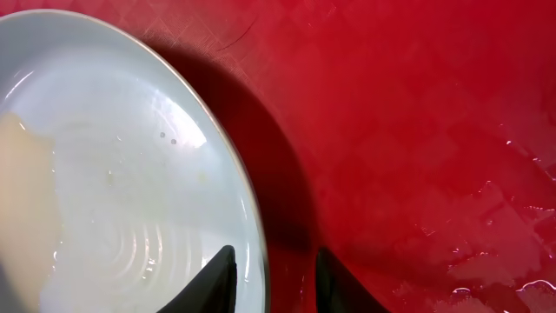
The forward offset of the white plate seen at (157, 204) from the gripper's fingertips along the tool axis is 2.3 centimeters.
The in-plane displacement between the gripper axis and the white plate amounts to 4.8 centimeters left and 0.5 centimeters up.
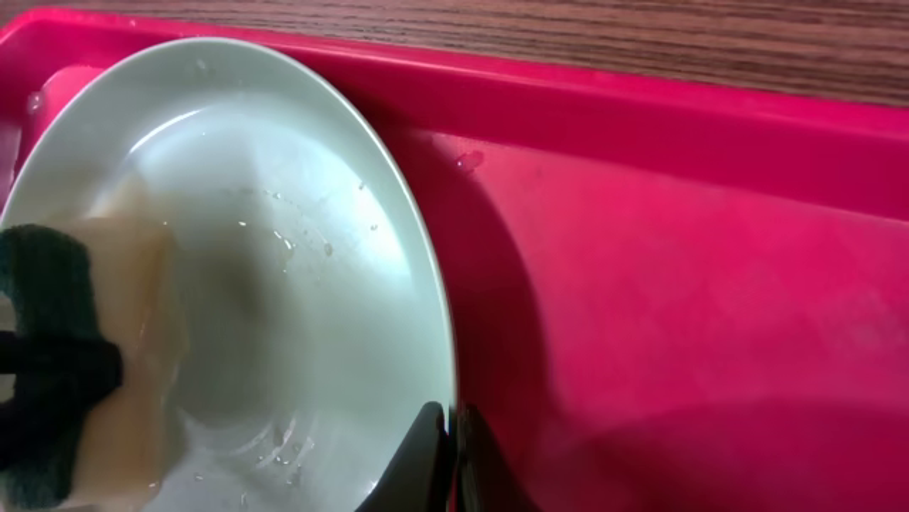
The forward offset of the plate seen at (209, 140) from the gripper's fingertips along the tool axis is 7.4 centimeters.
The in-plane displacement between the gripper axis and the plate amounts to 7.6 centimeters left and 4.4 centimeters up.
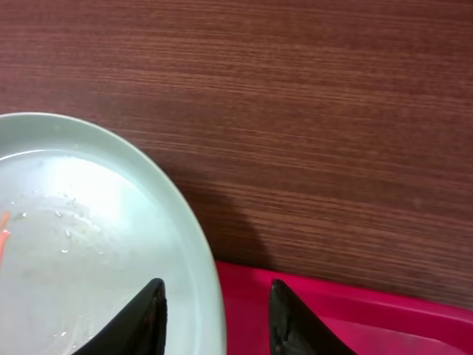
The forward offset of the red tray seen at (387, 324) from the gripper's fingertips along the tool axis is 2.8 centimeters.
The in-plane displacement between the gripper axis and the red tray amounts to 7.5 centimeters right and 4.6 centimeters down.
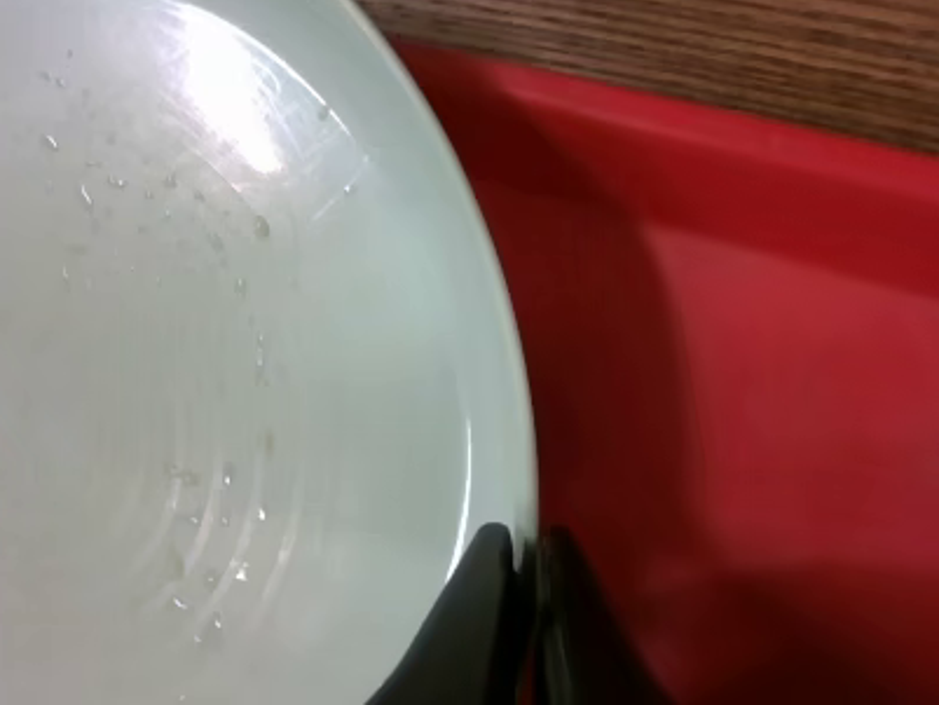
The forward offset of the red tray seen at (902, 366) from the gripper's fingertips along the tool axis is 2.0 centimeters.
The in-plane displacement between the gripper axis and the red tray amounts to 5.3 centimeters right and 1.6 centimeters up.
